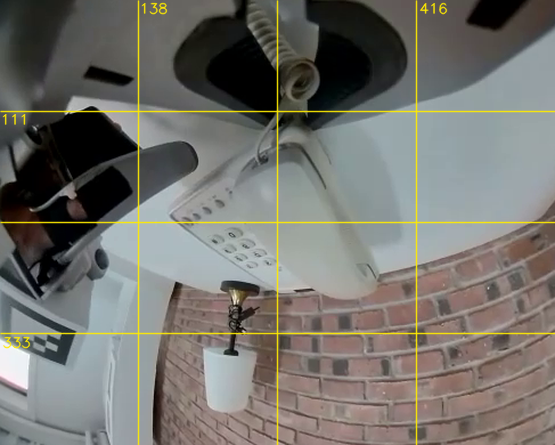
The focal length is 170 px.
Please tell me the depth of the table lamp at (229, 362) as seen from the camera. 0.378m
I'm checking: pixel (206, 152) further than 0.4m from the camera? Nope
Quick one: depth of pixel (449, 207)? 0.164m
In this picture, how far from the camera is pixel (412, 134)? 0.106m
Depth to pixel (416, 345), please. 0.256m
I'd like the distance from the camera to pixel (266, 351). 0.493m
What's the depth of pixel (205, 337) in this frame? 0.718m
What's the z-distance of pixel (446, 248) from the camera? 0.260m
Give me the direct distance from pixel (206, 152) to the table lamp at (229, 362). 0.487m
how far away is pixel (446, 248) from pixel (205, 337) 0.961m
